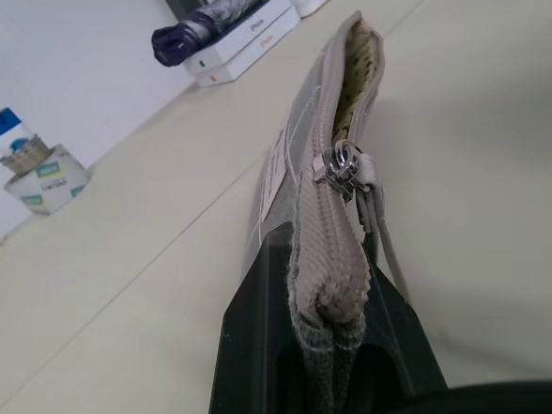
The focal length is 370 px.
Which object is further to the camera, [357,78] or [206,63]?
[206,63]

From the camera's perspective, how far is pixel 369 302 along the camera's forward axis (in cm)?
6.5

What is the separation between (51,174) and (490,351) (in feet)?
1.674

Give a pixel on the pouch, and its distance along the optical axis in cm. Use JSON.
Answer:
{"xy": [333, 209], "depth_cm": 7.2}

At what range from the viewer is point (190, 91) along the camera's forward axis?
602mm

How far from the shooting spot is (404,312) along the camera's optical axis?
0.066 meters

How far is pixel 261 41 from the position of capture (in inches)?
20.83

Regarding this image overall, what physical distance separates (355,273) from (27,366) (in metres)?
0.259

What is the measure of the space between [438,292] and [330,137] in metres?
0.074

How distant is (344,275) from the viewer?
0.061 m

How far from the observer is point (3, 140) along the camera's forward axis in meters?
0.443

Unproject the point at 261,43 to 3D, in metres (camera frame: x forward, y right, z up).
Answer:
(0.530, -0.022, 0.237)

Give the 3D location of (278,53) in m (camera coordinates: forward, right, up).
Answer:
(0.503, 0.003, 0.210)

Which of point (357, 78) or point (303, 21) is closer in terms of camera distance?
point (357, 78)

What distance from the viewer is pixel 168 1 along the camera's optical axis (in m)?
0.840

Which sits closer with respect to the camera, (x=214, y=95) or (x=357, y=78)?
(x=357, y=78)

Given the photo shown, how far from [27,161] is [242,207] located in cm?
35.9

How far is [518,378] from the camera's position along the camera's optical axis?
101mm

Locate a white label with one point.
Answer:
[274, 168]
